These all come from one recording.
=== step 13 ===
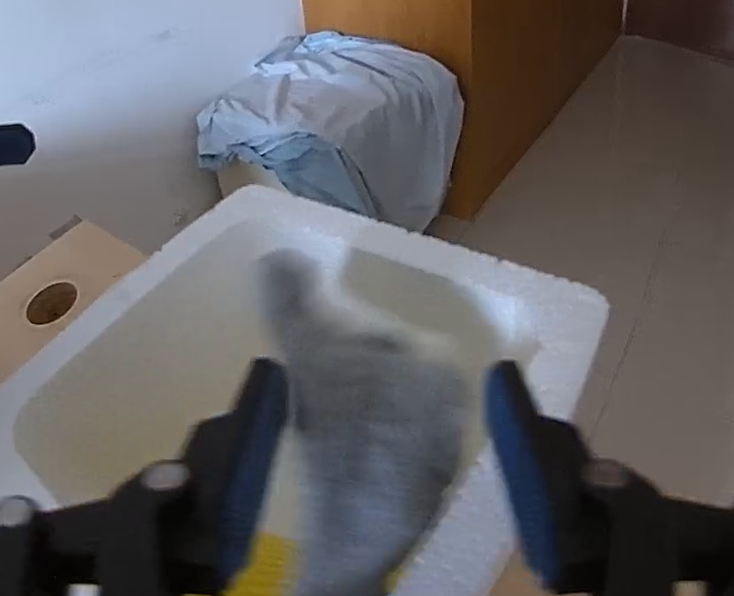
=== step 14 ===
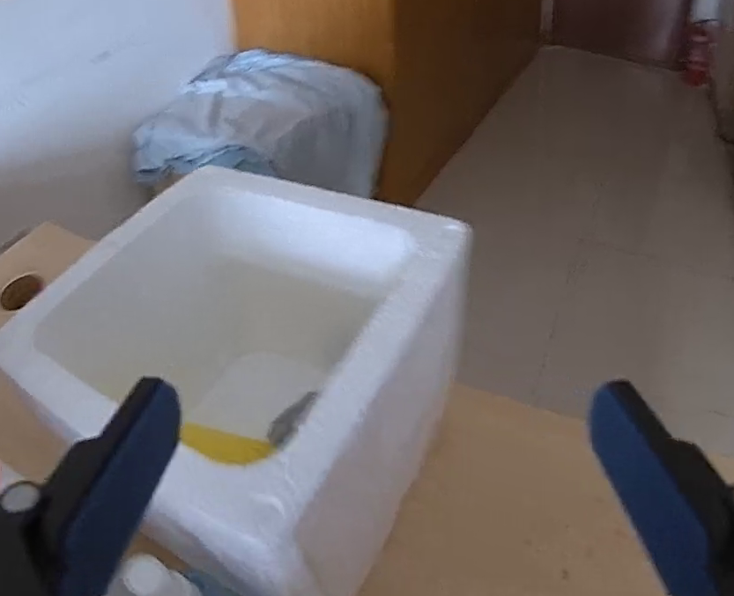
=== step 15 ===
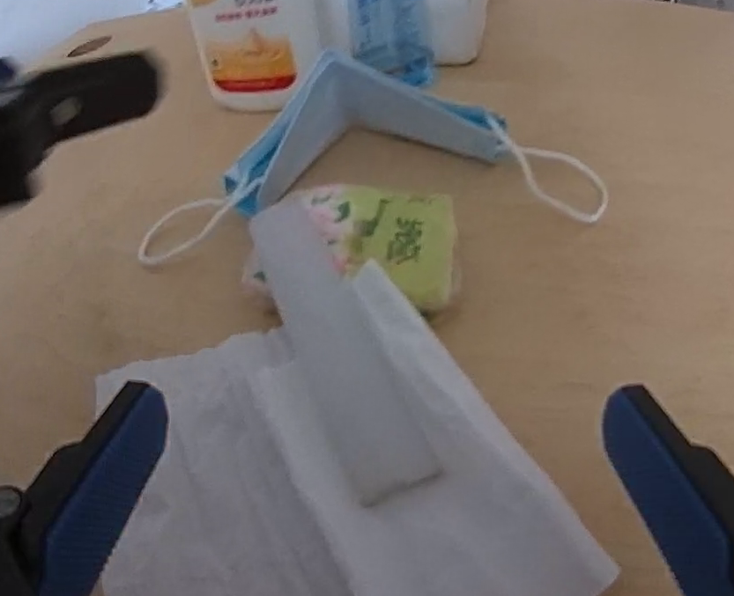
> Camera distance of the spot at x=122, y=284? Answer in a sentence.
I'd estimate 21.9cm.
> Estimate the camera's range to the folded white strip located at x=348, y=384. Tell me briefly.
15.5cm or so.
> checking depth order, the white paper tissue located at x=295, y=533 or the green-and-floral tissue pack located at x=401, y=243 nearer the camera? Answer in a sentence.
That would be the white paper tissue.
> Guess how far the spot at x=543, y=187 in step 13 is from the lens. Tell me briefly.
183.0cm or so.
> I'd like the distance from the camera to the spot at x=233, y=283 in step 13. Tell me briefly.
About 24.2cm.
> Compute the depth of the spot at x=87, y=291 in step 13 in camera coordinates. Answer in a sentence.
It's about 46.6cm away.
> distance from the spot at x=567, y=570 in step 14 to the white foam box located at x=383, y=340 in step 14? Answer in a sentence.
They're about 19.7cm apart.
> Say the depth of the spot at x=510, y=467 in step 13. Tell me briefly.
Roughly 9.4cm from the viewpoint.
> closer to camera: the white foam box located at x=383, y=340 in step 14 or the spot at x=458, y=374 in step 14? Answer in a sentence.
It looks like the white foam box located at x=383, y=340 in step 14 is nearer.
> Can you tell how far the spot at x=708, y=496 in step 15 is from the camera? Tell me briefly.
Roughly 6.8cm.
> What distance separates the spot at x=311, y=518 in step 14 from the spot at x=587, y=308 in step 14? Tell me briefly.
Around 148.9cm.
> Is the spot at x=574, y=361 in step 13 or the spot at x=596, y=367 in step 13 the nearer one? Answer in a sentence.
It looks like the spot at x=574, y=361 in step 13 is nearer.
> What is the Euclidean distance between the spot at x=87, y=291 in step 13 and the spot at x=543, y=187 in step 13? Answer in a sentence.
My estimate is 167.6cm.
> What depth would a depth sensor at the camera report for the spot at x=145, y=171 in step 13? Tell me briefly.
Depth: 131.7cm.
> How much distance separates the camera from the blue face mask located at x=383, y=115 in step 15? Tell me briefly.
25.5cm from the camera.
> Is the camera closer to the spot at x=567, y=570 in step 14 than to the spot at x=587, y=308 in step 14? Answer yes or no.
yes
